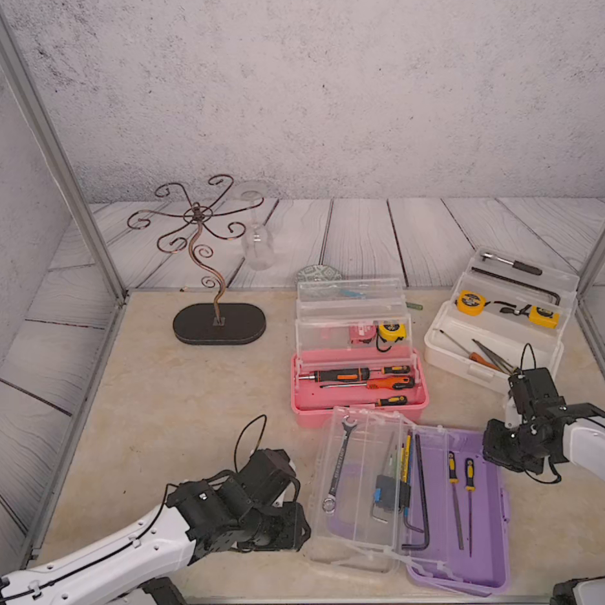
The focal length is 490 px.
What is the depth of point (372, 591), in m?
0.794
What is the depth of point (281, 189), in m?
1.060
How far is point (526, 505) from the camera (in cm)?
88.2
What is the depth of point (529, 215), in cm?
111.2
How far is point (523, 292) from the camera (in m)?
1.072
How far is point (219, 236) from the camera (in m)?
0.861
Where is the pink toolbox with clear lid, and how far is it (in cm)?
(353, 347), 102.9 cm
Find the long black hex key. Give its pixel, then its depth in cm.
(556, 297), 105.9 cm
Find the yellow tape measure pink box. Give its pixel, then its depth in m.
(399, 332), 1.026 m
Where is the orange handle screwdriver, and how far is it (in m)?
(378, 382), 1.035 m
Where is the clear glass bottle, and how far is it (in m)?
(258, 244), 1.060 m
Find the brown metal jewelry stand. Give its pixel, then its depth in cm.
(214, 324), 114.4 cm
